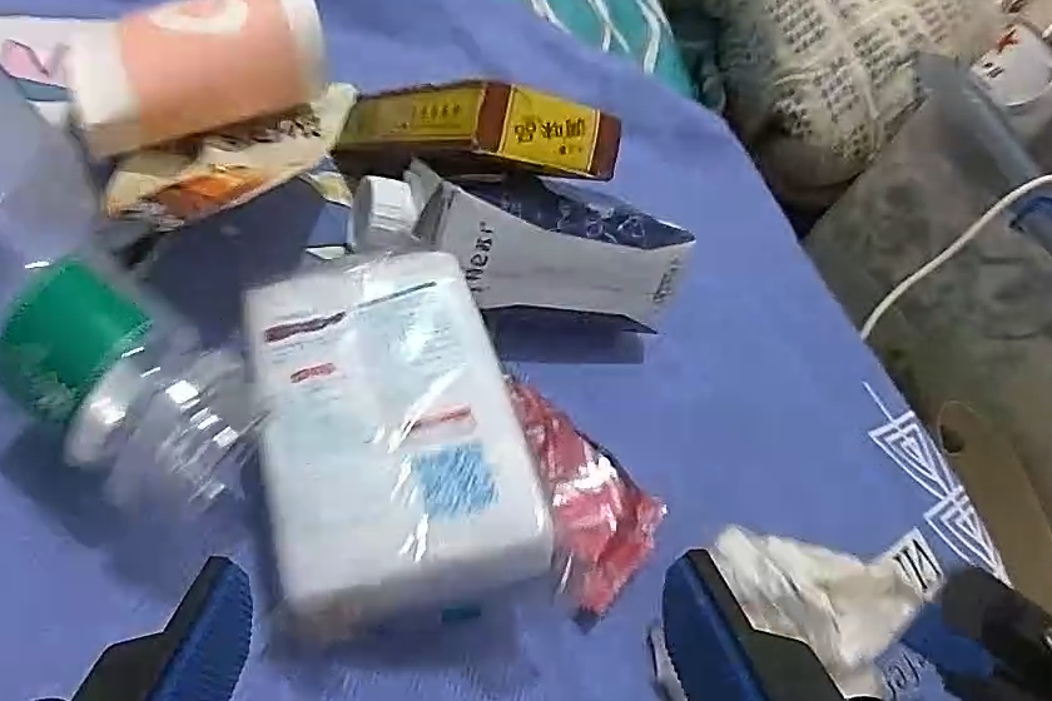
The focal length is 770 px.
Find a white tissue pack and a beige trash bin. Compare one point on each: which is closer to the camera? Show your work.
White tissue pack: at (401, 445), depth ≈ 17.7 cm
Beige trash bin: at (1015, 507), depth ≈ 55.5 cm
Compare the depths: 17.7 < 55.5
Answer: white tissue pack
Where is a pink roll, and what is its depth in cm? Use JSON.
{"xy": [194, 63], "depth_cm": 21.2}
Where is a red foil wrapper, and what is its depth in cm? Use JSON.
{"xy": [595, 501], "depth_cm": 23.4}
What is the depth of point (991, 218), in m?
0.542
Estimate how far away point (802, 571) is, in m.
0.216
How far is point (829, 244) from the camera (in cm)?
68.8
